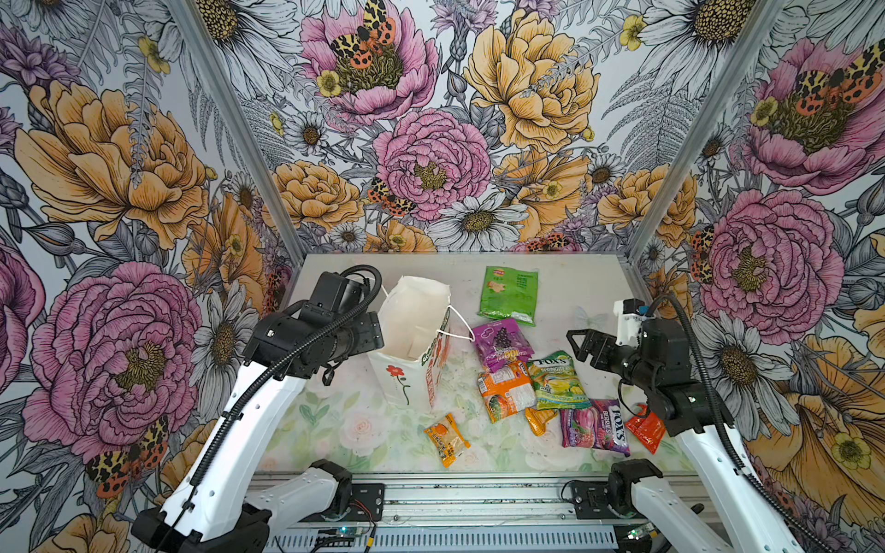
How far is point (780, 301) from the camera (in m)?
0.73
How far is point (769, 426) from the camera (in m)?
0.76
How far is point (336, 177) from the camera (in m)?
1.03
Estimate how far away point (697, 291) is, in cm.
96.5
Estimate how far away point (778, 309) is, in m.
0.73
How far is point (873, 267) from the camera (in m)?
0.57
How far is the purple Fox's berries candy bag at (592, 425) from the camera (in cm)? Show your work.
Physical size ≈ 15.2 cm
Endpoints: (560, 425), (625, 425)
Size in the image = 625 − 560 = 65 px
Focal length ≈ 350 px
Depth = focal length × physical size / size in the image = 350 × 15.2 / 65 = 81.8 cm
